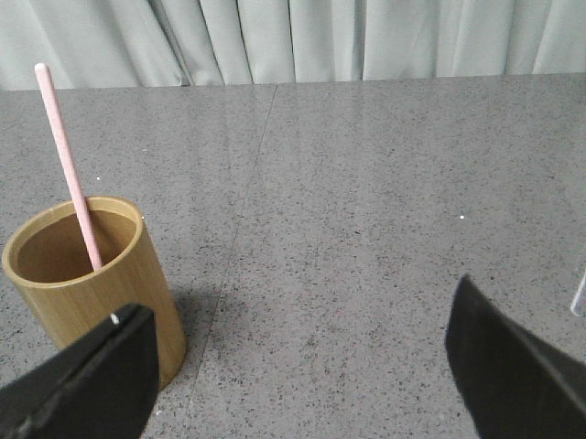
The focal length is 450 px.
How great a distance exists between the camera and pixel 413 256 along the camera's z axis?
421 millimetres

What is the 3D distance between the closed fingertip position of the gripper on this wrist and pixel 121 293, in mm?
183

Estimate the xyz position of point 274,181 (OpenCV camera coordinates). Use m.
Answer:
(-0.019, -0.032, 0.531)

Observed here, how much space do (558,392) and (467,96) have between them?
0.651 meters

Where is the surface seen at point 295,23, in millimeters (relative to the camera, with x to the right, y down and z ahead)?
(8, -279, 680)

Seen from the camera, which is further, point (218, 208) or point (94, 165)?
point (94, 165)

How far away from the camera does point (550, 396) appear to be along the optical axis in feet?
0.240

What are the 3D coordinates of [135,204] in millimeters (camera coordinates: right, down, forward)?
(-176, -5, 515)

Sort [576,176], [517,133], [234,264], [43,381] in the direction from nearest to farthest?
1. [43,381]
2. [234,264]
3. [576,176]
4. [517,133]

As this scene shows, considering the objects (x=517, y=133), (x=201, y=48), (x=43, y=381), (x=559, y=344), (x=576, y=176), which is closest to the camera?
(x=43, y=381)

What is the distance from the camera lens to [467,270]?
15.87 inches

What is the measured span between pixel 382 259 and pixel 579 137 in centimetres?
32.5

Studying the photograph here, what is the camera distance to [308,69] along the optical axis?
725 mm

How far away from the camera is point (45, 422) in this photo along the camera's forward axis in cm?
6.9

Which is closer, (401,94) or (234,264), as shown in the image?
(234,264)

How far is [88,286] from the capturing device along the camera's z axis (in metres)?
0.252

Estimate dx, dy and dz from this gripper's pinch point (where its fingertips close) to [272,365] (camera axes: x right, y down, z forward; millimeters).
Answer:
(-17, 87, 228)

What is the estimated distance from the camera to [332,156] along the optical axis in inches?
22.10

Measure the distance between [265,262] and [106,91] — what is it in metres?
0.508

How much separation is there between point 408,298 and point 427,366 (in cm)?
6.3

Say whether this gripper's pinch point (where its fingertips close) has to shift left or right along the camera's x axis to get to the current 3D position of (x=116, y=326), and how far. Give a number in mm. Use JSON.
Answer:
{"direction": "left", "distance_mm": 40}

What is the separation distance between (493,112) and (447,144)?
110 mm

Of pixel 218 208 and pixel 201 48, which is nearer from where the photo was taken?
pixel 218 208

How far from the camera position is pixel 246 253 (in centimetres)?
44.1

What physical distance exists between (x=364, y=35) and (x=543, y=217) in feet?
1.299

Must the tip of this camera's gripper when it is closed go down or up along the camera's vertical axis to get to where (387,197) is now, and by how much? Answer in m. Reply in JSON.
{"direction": "up", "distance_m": 0.045}

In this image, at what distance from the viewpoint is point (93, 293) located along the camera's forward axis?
25.5cm
